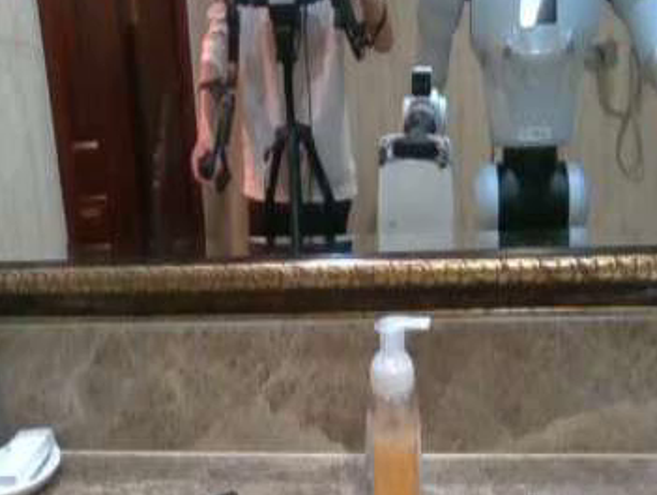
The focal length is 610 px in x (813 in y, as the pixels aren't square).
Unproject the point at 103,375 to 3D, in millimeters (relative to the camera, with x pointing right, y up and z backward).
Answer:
(-257, -112, -701)

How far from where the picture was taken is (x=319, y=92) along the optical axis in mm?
1685

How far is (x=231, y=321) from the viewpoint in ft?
2.21

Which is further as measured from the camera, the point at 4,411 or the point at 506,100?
the point at 506,100

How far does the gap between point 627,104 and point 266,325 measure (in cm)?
247.3

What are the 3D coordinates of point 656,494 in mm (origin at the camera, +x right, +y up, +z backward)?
(326, -183, -573)

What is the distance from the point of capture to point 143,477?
0.67m

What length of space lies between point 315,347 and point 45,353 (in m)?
0.32

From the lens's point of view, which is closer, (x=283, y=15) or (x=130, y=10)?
(x=283, y=15)

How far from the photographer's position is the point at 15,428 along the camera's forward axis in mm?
725

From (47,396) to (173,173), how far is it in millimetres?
1394

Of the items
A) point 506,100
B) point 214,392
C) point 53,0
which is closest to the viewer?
point 214,392

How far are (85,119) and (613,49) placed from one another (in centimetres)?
211.3

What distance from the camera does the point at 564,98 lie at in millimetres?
1257

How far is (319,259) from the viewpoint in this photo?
2.157 feet

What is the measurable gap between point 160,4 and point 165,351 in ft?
4.92

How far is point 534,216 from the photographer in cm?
130.4

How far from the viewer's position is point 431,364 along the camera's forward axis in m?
0.65

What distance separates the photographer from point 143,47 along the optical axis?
2.02 meters

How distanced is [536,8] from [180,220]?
1267 mm

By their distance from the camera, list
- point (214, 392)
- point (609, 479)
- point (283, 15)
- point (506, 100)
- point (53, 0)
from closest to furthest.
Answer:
point (609, 479)
point (214, 392)
point (506, 100)
point (283, 15)
point (53, 0)

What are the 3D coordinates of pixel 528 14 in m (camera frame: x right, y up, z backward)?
(0.420, 0.362, -1.275)

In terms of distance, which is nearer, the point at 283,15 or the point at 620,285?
the point at 620,285
